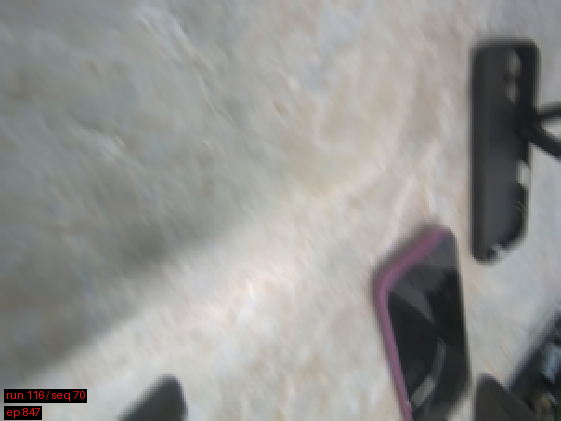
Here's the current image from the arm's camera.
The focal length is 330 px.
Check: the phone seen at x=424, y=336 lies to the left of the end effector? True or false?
false
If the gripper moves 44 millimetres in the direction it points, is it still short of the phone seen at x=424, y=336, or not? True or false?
true
